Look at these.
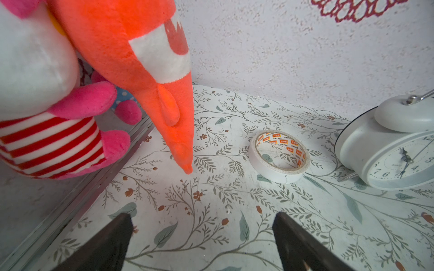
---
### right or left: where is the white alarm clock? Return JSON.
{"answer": "right"}

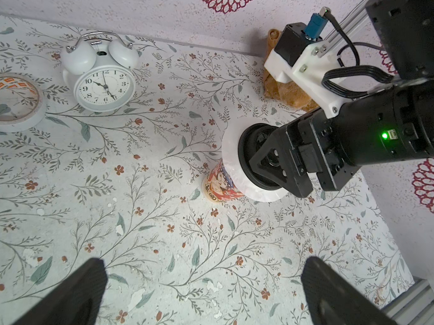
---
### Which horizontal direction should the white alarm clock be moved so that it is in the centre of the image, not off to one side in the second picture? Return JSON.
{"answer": "right"}

